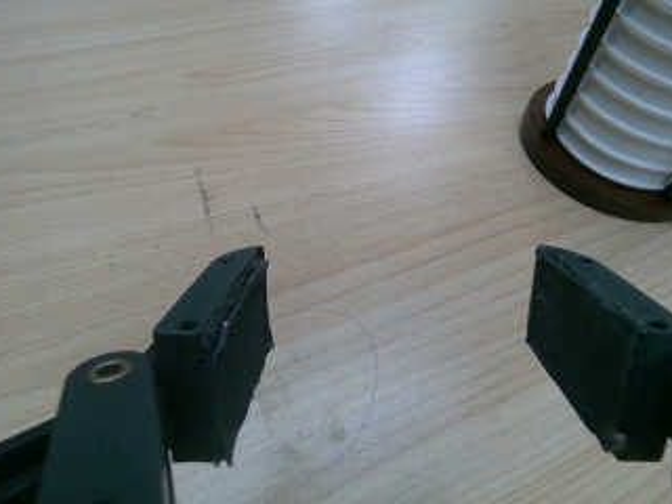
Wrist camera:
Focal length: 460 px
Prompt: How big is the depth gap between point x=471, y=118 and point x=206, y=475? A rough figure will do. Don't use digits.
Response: one hundred thirteen millimetres

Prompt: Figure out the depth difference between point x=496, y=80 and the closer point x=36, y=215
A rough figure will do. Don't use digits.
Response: eighty millimetres

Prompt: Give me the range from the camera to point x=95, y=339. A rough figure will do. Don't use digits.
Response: one hundred sixty-nine millimetres

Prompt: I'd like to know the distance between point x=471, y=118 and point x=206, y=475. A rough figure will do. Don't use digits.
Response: two hundred twenty millimetres

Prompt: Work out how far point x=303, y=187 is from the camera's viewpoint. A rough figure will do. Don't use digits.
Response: two hundred nineteen millimetres

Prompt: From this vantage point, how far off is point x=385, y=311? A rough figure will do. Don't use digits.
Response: one hundred eighty-two millimetres

